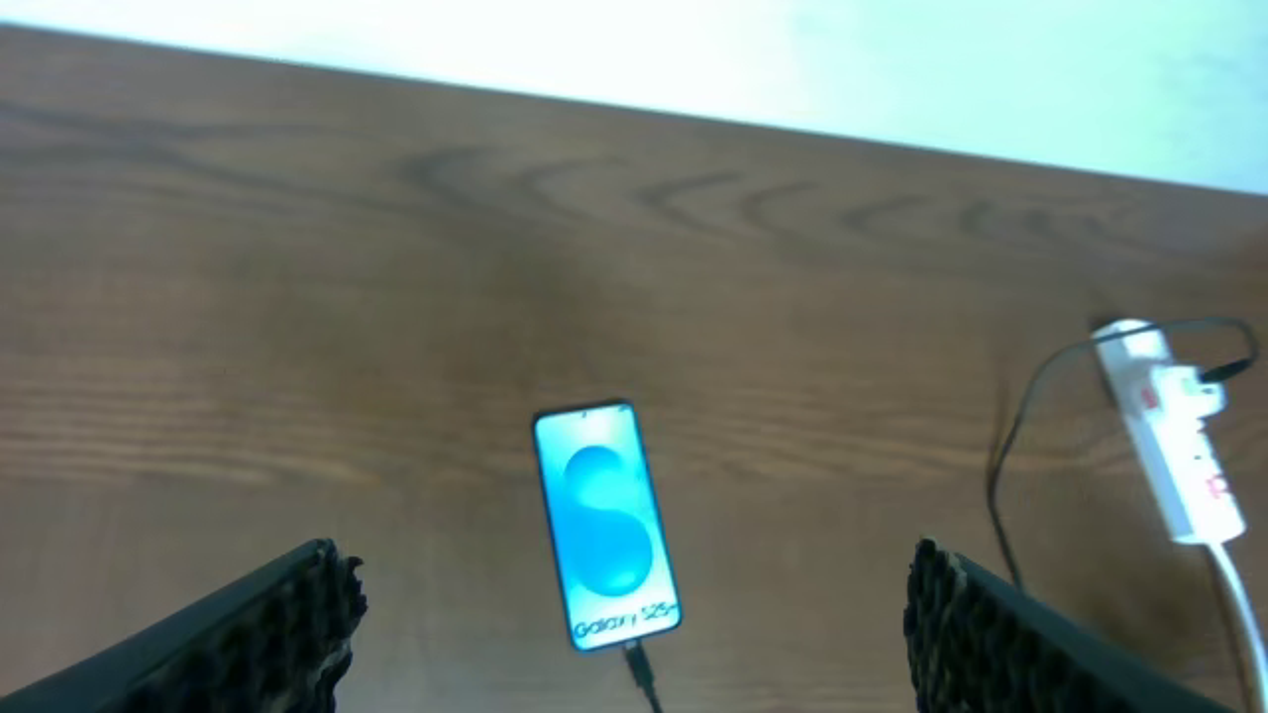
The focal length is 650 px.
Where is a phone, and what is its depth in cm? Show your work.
Position in the image: (615, 567)
Opposite edges: (581, 406), (628, 638)
Size in pixels = √((628 - 581)² + (638 - 406)²) = 237 px
Real size ≈ 15.7 cm
Distance = focal length · real size / size in pixels = 650 · 15.7 / 237 = 43.1 cm
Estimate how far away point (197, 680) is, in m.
0.064
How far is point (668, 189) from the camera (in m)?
0.574
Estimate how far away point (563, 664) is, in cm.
40.5
